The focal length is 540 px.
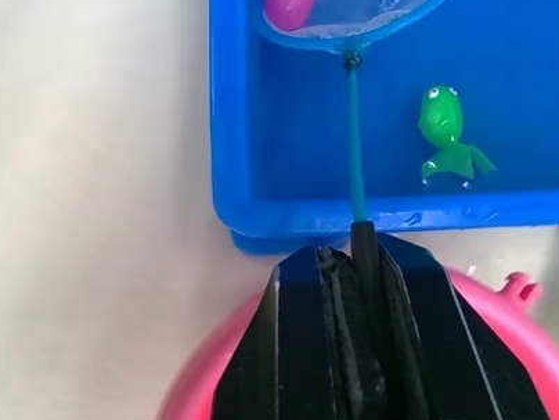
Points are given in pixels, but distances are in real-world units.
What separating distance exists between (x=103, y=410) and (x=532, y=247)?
185 millimetres

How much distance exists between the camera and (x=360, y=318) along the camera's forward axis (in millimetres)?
69

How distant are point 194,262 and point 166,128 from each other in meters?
0.06

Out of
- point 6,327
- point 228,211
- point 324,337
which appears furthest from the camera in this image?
point 6,327

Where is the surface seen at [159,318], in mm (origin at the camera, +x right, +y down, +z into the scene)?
(-49, 44, 224)

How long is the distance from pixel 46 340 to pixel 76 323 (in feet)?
0.04

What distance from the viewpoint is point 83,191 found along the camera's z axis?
0.24m

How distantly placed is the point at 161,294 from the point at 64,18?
0.13m

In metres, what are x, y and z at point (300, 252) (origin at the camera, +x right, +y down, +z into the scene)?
(0.003, 0.007, 0.085)

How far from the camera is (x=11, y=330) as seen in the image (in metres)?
0.22

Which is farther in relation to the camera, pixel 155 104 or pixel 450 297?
pixel 155 104

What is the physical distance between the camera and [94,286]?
0.23 m

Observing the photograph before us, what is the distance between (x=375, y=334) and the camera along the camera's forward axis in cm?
6.8

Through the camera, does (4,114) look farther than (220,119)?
Yes

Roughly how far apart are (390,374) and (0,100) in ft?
0.77

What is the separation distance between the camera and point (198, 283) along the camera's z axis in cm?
22.6

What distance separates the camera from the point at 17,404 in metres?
0.22

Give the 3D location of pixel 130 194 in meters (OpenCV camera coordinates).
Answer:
(-0.063, -0.006, 0.235)

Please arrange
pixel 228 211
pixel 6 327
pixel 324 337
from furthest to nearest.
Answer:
pixel 6 327 → pixel 228 211 → pixel 324 337

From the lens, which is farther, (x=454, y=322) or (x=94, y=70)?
(x=94, y=70)

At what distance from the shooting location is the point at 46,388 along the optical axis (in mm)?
219

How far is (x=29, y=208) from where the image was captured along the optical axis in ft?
0.77

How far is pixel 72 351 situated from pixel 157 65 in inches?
4.99
